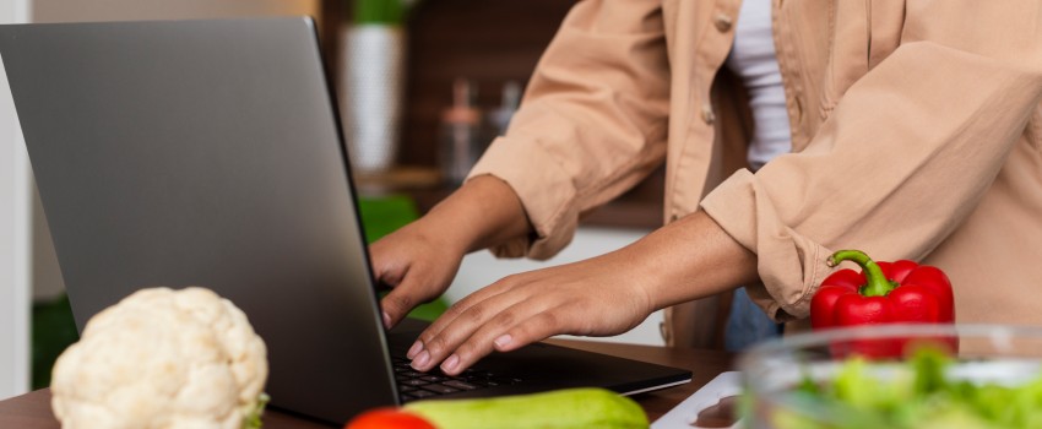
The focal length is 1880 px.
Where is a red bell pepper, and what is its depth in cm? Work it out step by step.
Position in the image: (882, 296)
Edges: (814, 294), (953, 296)
Span in pixels = √((953 − 814)² + (296 − 294)²) = 139 px
Actual span ≈ 9.6 cm
Depth = focal length × actual span / span in pixels = 1880 × 9.6 / 139 = 129.8 cm
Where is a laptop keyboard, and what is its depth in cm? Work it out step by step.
Position in the image: (441, 381)
Edges: (397, 381), (520, 381)
Span in pixels = 520 − 397 = 123 px
Actual span ≈ 8.0 cm
Depth = focal length × actual span / span in pixels = 1880 × 8.0 / 123 = 122.3 cm
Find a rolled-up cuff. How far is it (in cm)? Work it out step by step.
Position in the image: (770, 246)
Edges: (726, 180), (809, 311)
Span in pixels = √((809 − 726)² + (311 − 180)²) = 155 px
Actual span ≈ 10.9 cm
Depth = focal length × actual span / span in pixels = 1880 × 10.9 / 155 = 132.2 cm
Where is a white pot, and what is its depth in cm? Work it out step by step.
Position in the image: (373, 94)
Edges: (370, 173), (374, 25)
Span in pixels = √((374 − 370)² + (173 − 25)²) = 148 px
Actual span ≈ 25.9 cm
Depth = focal length × actual span / span in pixels = 1880 × 25.9 / 148 = 329.0 cm
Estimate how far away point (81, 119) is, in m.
1.177
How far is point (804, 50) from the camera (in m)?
1.537
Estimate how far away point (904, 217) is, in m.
1.338
